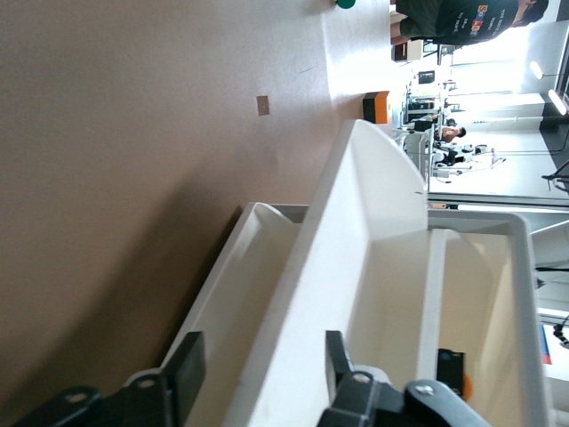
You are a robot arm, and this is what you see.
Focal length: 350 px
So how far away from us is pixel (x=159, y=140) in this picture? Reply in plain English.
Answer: The distance between the lens and pixel (x=159, y=140) is 287 mm.
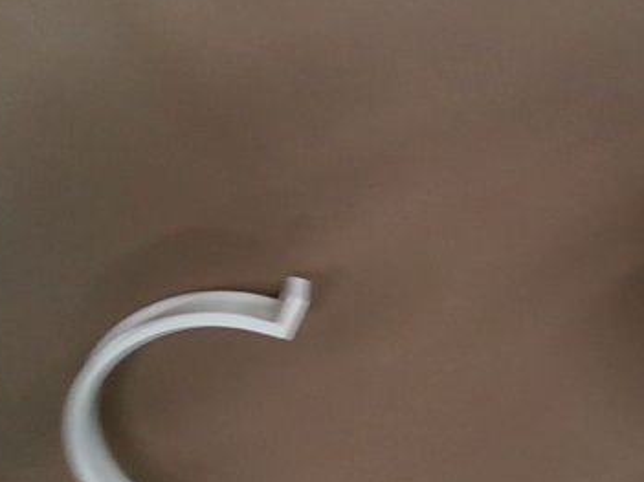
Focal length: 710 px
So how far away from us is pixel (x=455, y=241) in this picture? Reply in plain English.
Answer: The distance between the lens and pixel (x=455, y=241) is 376 mm.
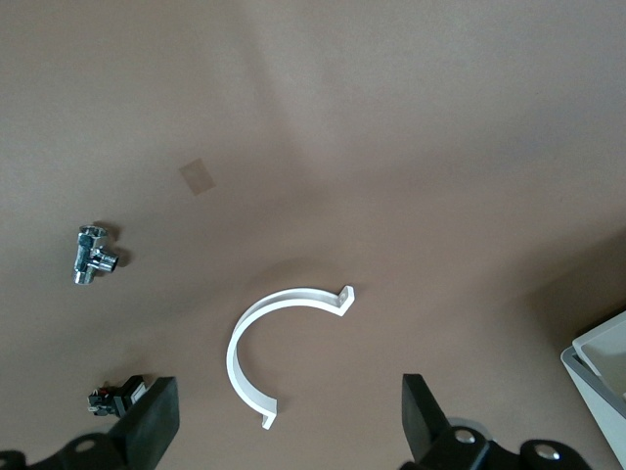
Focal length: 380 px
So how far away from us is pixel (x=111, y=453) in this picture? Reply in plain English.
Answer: The distance between the lens and pixel (x=111, y=453) is 99 mm.
